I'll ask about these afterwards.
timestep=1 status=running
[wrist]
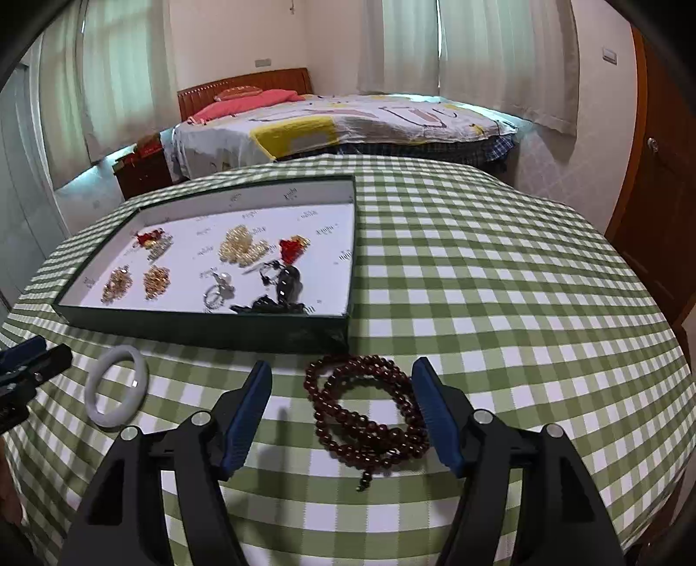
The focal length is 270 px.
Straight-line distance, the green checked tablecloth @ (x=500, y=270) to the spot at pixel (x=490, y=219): 10 cm.
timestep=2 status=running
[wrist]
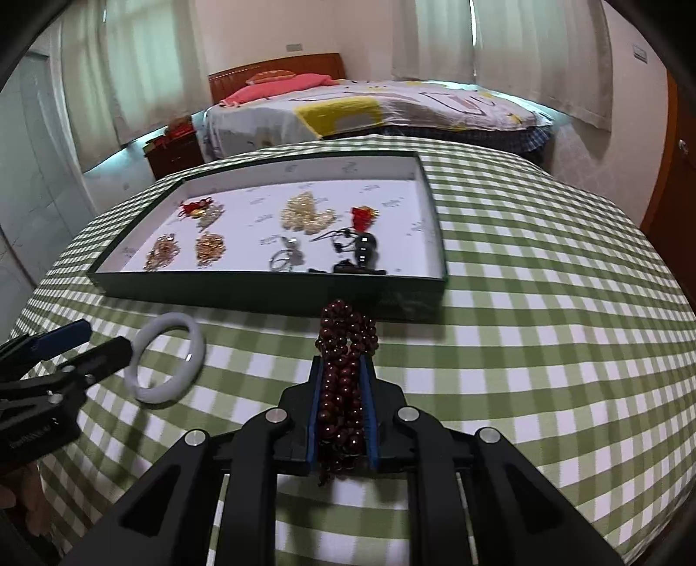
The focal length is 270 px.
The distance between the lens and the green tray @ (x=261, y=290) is 15 cm.
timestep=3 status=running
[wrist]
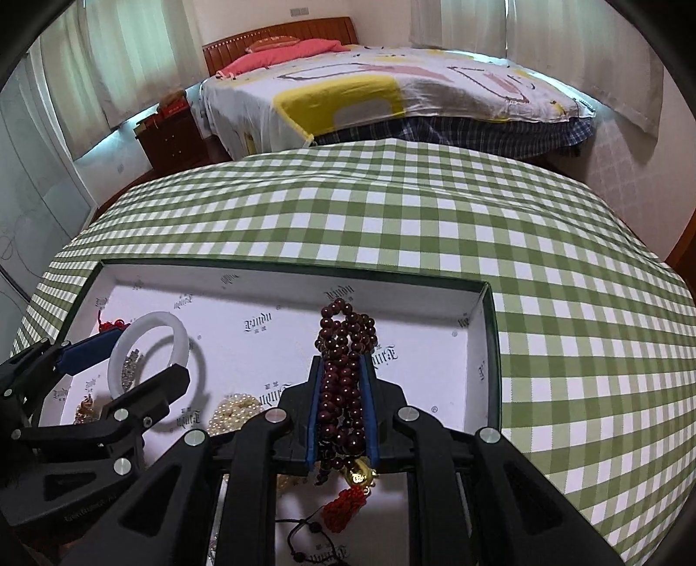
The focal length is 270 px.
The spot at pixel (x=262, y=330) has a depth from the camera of 16 cm.
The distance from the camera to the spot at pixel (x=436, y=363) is 13 cm.
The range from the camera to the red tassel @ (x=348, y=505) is 9 cm.
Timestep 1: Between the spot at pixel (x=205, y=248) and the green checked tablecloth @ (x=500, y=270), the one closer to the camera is the green checked tablecloth @ (x=500, y=270).
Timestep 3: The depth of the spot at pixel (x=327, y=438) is 9 cm.
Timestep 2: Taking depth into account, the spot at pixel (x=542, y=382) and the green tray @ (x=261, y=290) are 17 cm apart.
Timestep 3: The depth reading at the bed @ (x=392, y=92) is 34 cm.
